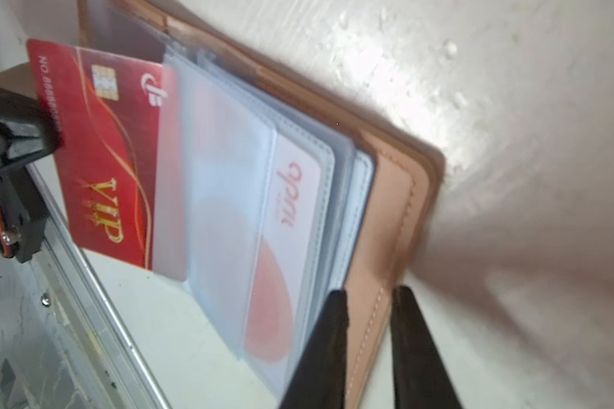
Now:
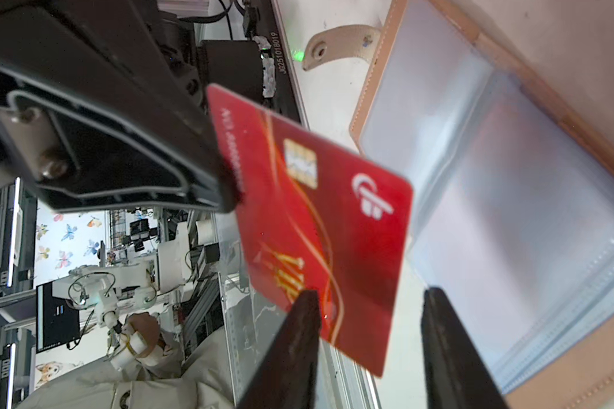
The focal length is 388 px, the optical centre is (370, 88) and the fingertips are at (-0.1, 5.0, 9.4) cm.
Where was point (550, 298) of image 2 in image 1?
[307, 240]
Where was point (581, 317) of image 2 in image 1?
[336, 253]
